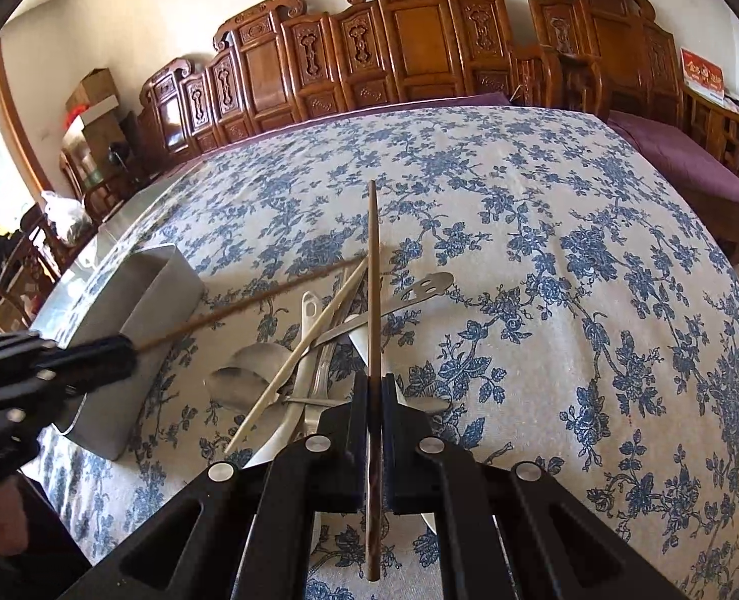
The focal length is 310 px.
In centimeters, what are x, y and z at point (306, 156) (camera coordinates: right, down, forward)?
(-10.3, -23.5, 46.5)

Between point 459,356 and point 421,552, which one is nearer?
point 421,552

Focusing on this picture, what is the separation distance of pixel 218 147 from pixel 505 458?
1737 millimetres

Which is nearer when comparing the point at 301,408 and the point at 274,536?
the point at 274,536

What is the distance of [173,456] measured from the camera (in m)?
0.16

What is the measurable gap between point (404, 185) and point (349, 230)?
86 millimetres

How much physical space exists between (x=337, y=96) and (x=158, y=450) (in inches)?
52.06

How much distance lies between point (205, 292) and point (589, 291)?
1.083ft

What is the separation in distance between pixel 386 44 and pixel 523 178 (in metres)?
1.07

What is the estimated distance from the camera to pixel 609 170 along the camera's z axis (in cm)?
27.4

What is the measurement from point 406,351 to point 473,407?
5.3cm

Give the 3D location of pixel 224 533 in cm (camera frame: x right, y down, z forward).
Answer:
(-3.3, 5.2, 4.9)

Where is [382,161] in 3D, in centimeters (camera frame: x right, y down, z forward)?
(1.6, -18.2, 37.9)

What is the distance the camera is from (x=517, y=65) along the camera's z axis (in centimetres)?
72.0

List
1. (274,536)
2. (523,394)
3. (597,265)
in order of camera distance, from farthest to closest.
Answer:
(597,265) > (523,394) > (274,536)

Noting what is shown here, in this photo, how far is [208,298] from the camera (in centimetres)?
26.9

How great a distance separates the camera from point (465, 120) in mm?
445

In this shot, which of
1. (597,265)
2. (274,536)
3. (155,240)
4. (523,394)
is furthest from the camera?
(155,240)

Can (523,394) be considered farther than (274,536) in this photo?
Yes

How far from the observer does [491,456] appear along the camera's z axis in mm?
130

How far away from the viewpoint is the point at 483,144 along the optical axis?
1.189 feet

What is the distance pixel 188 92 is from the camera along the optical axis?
1.19m

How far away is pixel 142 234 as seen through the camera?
0.47 m
